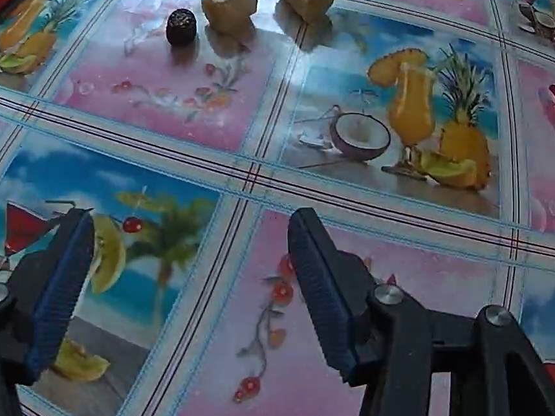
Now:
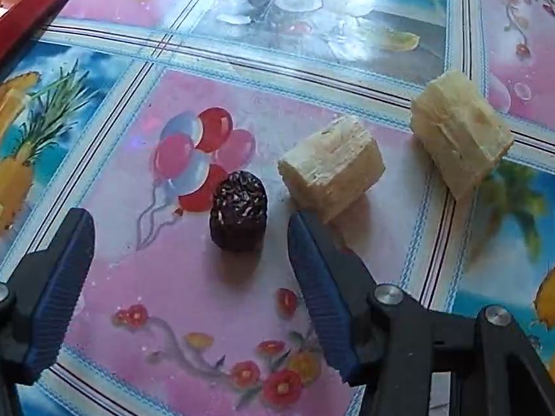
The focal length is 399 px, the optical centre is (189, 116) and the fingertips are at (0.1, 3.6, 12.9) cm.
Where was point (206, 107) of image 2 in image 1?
out of view
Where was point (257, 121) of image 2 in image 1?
out of view
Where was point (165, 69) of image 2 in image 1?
out of view
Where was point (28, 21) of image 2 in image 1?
out of view
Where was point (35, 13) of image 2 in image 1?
out of view
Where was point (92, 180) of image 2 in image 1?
[97, 31]
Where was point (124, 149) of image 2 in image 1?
[115, 15]
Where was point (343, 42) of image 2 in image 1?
out of view
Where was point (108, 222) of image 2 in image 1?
[108, 46]
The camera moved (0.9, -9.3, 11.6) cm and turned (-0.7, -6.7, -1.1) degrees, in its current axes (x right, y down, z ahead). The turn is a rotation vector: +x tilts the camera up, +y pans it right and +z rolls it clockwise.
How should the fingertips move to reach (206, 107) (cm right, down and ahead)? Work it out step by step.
Same point in image 1: out of view, so can't triangulate
Depth by eye ≈ 17.2 cm
Right of the camera = (x - centre x) · depth / focal length = (206 - 189) · 17.2 / 399 = 0.7 cm
Down from the camera = (y - centre y) · depth / focal length = (107 - 116) · 17.2 / 399 = -0.4 cm
Offset = (right, down, depth) - fingertips = (0.7, -0.4, 17.2) - (0.1, 3.6, 12.9) = (0.6, -4.0, 4.3) cm
If I closed now, would that point be between the fingertips? no
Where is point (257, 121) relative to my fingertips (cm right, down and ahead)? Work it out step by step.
Same point in image 1: out of view, so can't triangulate
Depth by eye ≈ 16.2 cm
Right of the camera = (x - centre x) · depth / focal length = (257 - 189) · 16.2 / 399 = 2.8 cm
Down from the camera = (y - centre y) · depth / focal length = (121 - 116) · 16.2 / 399 = 0.2 cm
Offset = (right, down, depth) - fingertips = (2.8, 0.2, 16.2) - (0.1, 3.6, 12.9) = (2.7, -3.4, 3.3) cm
If I closed now, would that point be between the fingertips? no
